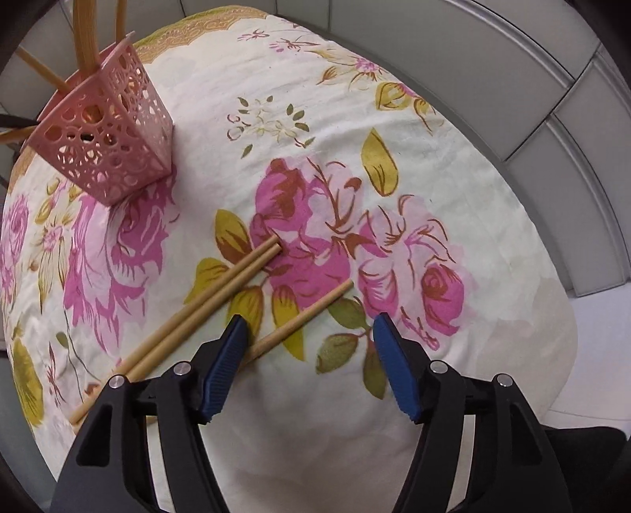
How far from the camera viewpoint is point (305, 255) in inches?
5.17

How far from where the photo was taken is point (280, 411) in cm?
10.9

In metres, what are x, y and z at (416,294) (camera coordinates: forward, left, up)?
(0.125, -0.058, -0.018)

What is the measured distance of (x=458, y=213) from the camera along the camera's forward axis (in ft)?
0.449

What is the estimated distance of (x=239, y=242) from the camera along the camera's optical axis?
0.133 m

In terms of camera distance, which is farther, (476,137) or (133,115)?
(476,137)

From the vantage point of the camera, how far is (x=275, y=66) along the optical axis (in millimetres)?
181

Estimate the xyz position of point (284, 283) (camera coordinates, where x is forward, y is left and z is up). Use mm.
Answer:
(128, 14, -12)

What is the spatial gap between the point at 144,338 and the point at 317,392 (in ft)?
0.353

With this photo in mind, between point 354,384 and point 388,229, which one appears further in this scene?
point 388,229

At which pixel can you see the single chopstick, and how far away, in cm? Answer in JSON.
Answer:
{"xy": [308, 316], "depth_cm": 12.2}

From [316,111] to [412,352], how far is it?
17.1 centimetres

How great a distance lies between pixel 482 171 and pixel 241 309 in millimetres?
197

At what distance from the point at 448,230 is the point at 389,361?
0.091m

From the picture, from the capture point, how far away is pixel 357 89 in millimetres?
168

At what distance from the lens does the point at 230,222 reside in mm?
137

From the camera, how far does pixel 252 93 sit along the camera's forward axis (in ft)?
0.558
